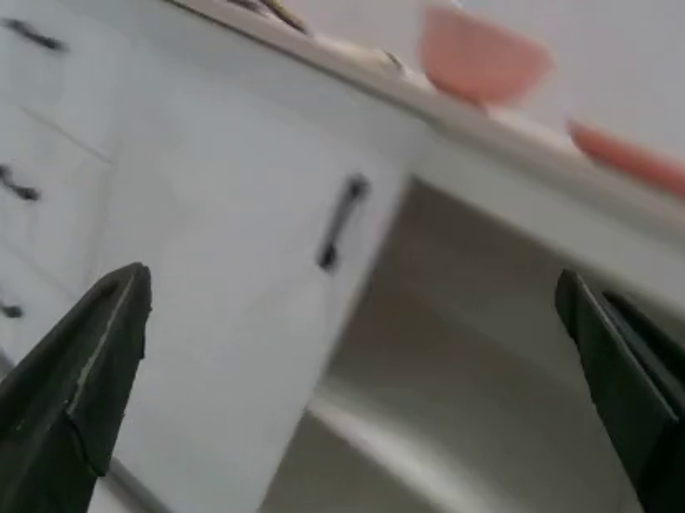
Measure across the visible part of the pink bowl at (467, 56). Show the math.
True span ≈ 12.1 cm
Edge pixels: (423, 38), (534, 85)
Span in the image = √((534 − 423)² + (85 − 38)²) = 121 px
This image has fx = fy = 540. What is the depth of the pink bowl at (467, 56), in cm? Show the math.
Distance from the camera = focal length × true span ÷ span in the image = 540 × 12.1 ÷ 121 = 54.0 cm
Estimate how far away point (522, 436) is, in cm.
77.3
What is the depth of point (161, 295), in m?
0.711
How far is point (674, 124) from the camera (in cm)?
85.7
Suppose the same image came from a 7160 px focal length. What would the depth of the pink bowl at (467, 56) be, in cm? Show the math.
Distance from the camera = focal length × true span ÷ span in the image = 7160 × 12.1 ÷ 121 = 716.0 cm
